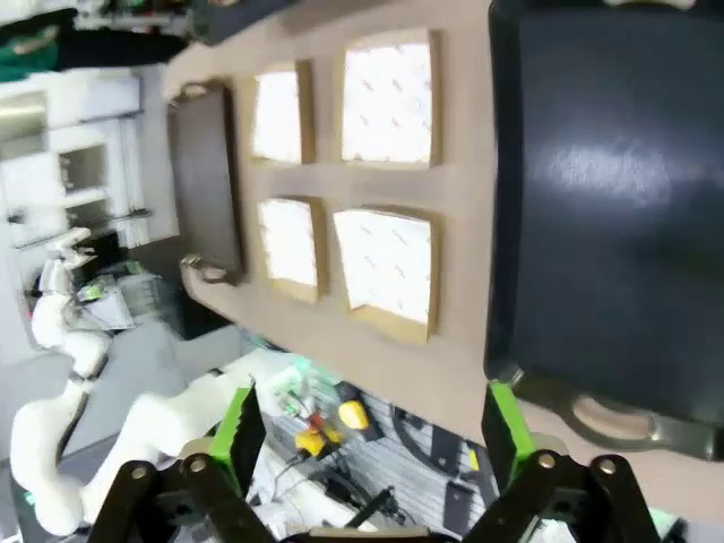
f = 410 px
Which is the more faraway one, the spot at (x=59, y=69) or the spot at (x=125, y=187)?
The spot at (x=125, y=187)
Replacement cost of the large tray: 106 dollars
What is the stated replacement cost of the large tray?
106 dollars.
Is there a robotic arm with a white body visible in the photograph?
Yes, a white robotic arm is visible.
I'm trying to tell which is farther from the camera, the black tray seen at (x=611, y=192) or the point seen at (x=209, y=170).
The point seen at (x=209, y=170)
Estimate the real-world distance between the point seen at (x=209, y=170) and the black tray seen at (x=611, y=192). [centimetres]
Roughly 69.1 cm
Check whether the distance from the camera to the spot at (x=612, y=265) is below 20 cm.
Nope
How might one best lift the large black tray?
Hold it by its handles and keep it level.
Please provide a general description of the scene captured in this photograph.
The view looks over a beige surface holding several dark items with handles and a group of open containers with pale, printed interiors. Gripper fingers with green pads appear at the edge of the view. A white robotic arm and a clutter of cables and equipment are visible beyond the surface.
